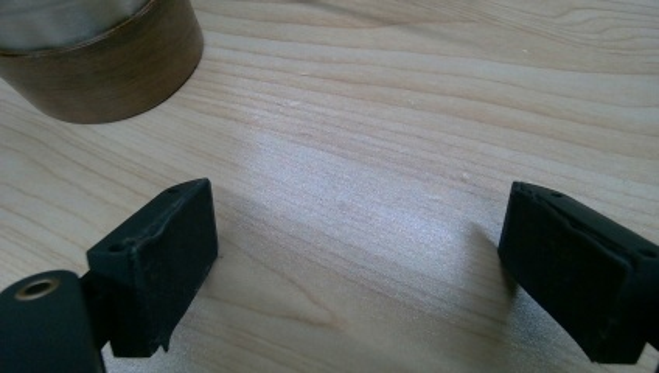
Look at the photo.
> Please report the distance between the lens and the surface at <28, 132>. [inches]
~4.7 in
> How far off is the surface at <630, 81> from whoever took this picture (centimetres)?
~13.1 cm
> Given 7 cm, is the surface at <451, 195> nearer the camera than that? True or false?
false
